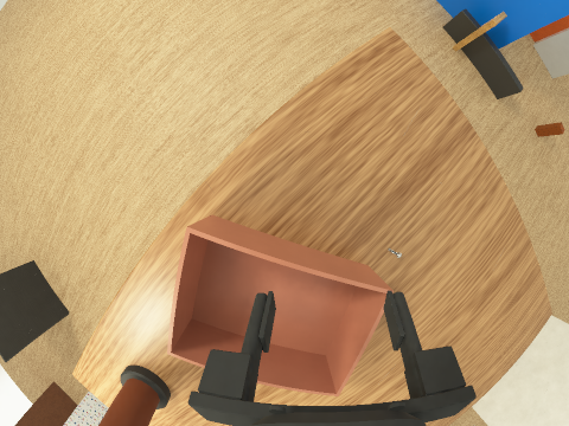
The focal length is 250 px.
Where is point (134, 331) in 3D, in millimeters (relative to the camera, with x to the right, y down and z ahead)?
(-228, 172, 299)

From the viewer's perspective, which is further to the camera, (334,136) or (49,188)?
(49,188)

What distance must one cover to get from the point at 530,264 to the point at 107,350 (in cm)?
76.1

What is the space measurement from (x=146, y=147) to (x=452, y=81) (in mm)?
1677

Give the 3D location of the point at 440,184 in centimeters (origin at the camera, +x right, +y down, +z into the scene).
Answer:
(19.6, -3.8, 27.3)

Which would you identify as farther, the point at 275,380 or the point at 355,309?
the point at 355,309

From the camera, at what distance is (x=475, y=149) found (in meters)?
0.27

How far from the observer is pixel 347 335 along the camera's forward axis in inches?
10.16

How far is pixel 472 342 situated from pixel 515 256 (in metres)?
0.17

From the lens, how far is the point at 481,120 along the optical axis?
106.9cm

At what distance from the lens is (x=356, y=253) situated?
283mm

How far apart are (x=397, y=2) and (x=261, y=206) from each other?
155.9cm

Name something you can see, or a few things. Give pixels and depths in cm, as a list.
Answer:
- bin (305,302): 28.8 cm

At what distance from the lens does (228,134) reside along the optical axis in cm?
109.6

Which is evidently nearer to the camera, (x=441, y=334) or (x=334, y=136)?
(x=334, y=136)

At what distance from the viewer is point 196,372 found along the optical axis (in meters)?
0.31

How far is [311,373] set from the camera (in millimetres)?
254

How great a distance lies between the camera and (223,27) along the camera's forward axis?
3.362 ft
